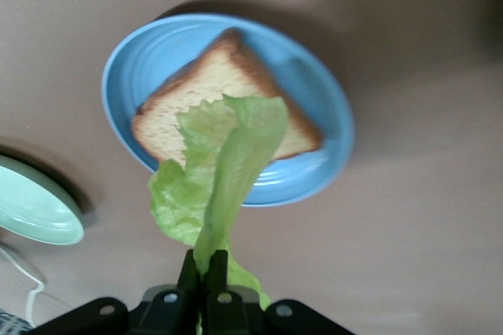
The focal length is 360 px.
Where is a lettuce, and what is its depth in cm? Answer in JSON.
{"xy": [233, 135], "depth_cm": 15.6}
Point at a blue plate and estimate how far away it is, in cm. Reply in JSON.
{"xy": [160, 46], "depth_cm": 25.7}
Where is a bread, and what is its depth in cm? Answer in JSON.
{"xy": [228, 69], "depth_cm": 24.7}
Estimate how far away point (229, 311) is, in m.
0.110
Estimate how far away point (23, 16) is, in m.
0.288
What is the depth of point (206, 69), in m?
0.253
